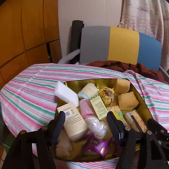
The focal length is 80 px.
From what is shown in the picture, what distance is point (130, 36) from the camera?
2.375 ft

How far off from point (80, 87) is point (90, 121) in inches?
6.73

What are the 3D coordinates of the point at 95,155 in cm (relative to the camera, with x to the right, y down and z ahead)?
(2.6, 17.5, 14.0)

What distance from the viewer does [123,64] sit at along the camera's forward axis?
827mm

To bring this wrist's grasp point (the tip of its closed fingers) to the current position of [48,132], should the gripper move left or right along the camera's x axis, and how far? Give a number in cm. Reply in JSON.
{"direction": "left", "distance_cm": 4.0}

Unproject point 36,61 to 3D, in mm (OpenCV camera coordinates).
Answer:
(-629, -311, 881)

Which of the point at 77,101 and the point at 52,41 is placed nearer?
the point at 77,101

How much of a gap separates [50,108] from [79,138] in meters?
0.166

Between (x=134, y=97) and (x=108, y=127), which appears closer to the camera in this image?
(x=108, y=127)

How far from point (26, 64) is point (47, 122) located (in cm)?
83.9

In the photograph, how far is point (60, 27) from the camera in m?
1.138

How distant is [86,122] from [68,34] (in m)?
1.429

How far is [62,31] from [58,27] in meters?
0.116

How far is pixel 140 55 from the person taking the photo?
2.499 ft

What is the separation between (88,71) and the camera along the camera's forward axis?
485 mm

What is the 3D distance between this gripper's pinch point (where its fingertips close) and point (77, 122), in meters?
0.064

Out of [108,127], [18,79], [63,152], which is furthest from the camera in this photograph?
[18,79]

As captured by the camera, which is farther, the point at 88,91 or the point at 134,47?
the point at 134,47

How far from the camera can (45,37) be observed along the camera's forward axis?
932 mm

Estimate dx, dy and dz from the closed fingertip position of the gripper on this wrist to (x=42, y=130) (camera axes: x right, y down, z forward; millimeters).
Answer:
(-48, 2, -61)

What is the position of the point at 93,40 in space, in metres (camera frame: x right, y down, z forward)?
(0.114, -0.560, 0.908)

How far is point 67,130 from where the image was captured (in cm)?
15.4

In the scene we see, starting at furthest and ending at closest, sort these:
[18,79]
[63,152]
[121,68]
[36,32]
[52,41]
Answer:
1. [52,41]
2. [36,32]
3. [121,68]
4. [18,79]
5. [63,152]

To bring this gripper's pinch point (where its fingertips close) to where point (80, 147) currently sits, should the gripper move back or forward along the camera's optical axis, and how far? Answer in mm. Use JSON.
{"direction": "forward", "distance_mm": 33}

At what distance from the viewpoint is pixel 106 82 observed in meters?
0.328

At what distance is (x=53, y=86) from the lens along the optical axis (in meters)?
0.381

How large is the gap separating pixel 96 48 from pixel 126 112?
2.919 feet
